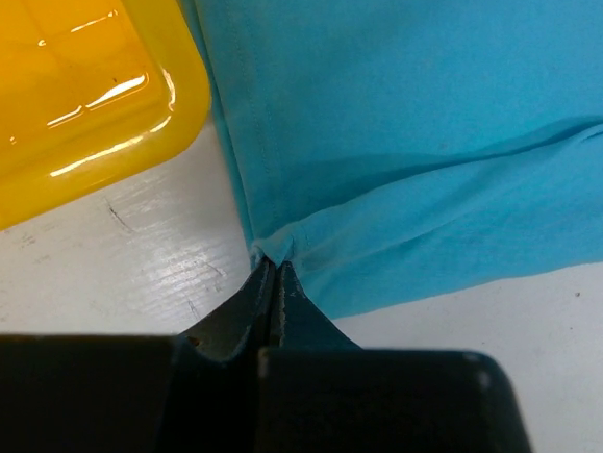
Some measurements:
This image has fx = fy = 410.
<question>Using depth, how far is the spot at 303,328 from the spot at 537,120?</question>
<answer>Roughly 7 in.</answer>
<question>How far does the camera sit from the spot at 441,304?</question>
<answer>Roughly 9 in.</answer>
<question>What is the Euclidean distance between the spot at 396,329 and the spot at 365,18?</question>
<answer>Roughly 6 in.</answer>
